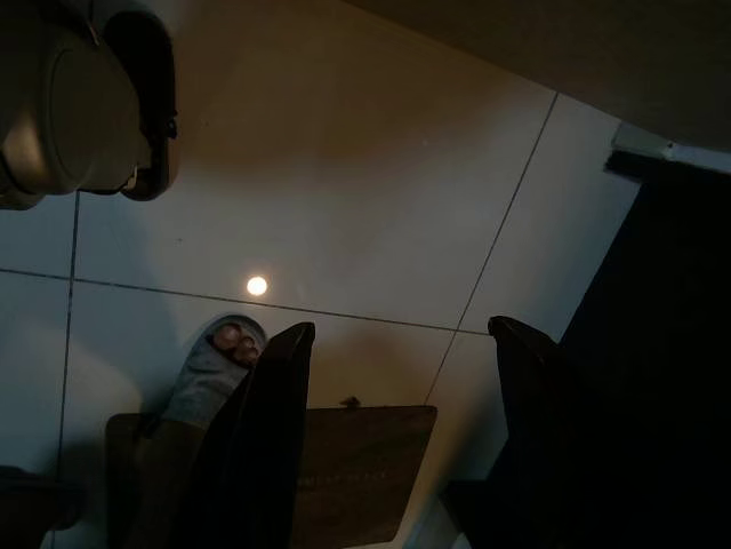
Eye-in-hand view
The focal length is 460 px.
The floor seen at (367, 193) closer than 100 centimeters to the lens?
yes
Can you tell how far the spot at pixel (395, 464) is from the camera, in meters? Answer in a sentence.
The distance between the lens and the spot at pixel (395, 464) is 0.885 meters.
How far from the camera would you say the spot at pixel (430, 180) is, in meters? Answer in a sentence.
The camera sees the spot at pixel (430, 180) at a depth of 0.656 meters.
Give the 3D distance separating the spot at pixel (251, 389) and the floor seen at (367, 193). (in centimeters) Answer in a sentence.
Measured in 3D, the distance from the spot at pixel (251, 389) to the floor seen at (367, 193) is 57.3 centimeters.
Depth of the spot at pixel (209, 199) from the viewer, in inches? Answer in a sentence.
The z-distance from the camera to the spot at pixel (209, 199) is 23.0 inches.
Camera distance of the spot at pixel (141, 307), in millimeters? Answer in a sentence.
Measured from the camera, the spot at pixel (141, 307) is 620 millimeters away.
